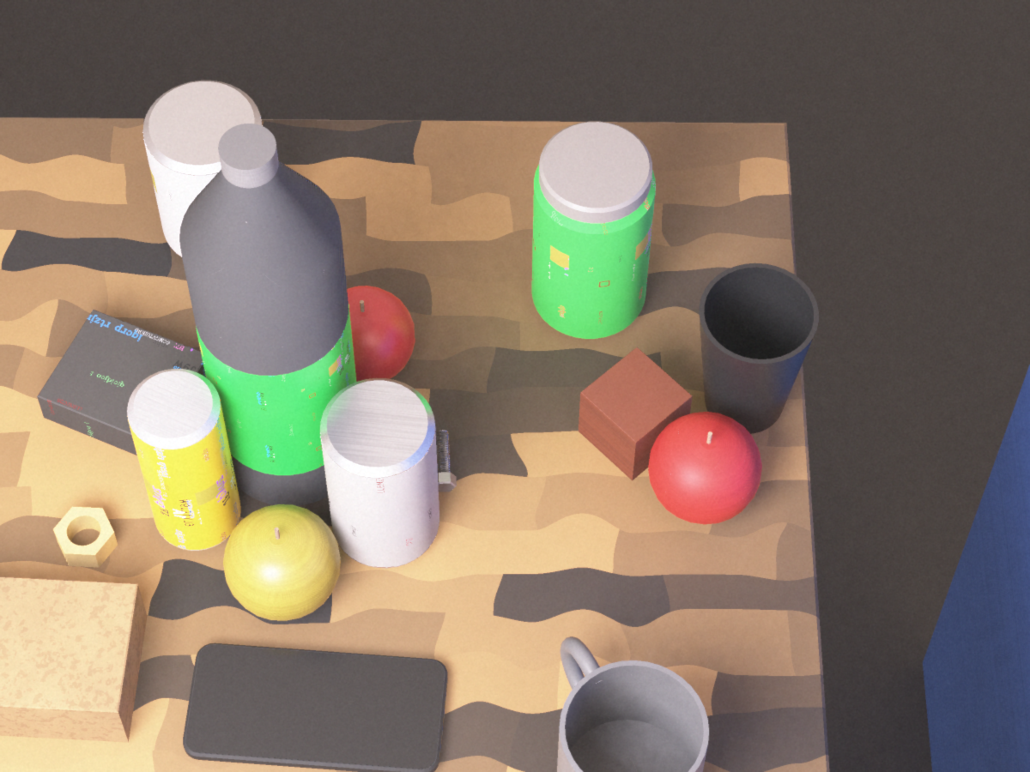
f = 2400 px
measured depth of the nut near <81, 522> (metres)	1.47
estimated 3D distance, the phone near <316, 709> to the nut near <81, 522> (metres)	0.19
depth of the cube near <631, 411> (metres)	1.47
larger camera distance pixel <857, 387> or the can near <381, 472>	pixel <857, 387>
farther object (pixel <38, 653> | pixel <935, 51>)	pixel <935, 51>
